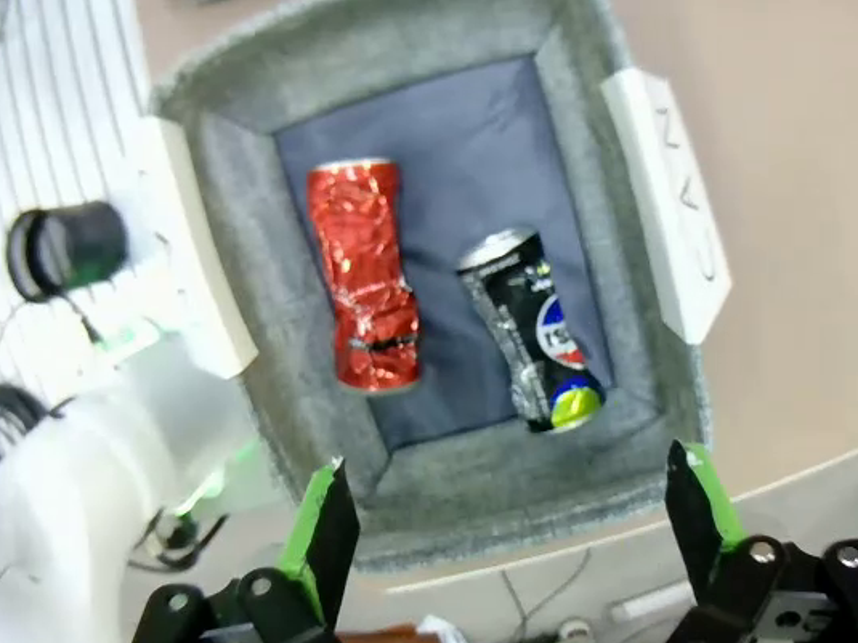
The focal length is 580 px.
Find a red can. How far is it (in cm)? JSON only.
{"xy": [352, 194], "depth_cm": 27.4}
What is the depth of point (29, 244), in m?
0.39
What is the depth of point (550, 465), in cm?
35.1
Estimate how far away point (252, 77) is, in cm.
28.5
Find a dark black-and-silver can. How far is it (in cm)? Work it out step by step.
Pixel: (505, 274)
Endpoints: (490, 235), (572, 427)
Apparent size = √((572 - 490)² + (427 - 235)²) = 209 px
Actual size ≈ 11.5 cm
Distance = focal length × actual size / apparent size = 580 × 11.5 / 209 = 31.9 cm
